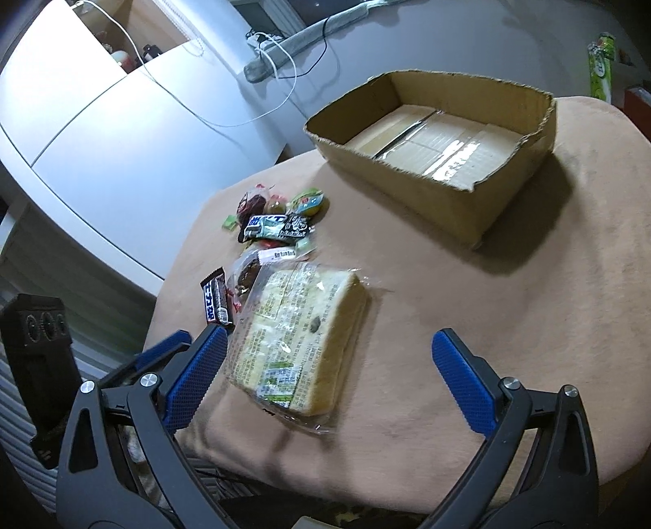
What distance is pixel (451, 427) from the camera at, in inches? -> 4.3 inches
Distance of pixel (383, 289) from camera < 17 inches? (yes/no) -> yes
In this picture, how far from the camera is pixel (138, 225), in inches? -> 15.2 inches
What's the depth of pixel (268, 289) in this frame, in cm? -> 19.8 centimeters
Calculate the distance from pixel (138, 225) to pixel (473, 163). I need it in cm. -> 54.0 centimeters
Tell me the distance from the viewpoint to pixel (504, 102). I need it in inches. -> 6.8 inches
